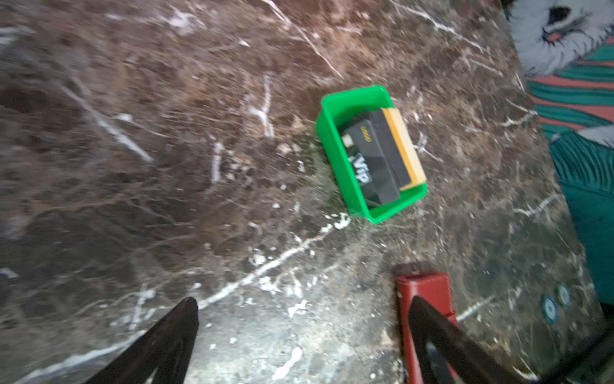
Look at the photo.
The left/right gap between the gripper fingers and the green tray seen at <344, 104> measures 2 in right.
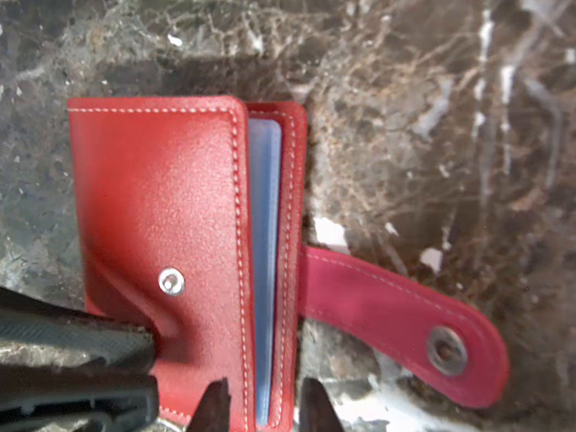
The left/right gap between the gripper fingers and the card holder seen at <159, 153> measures 1 in left.
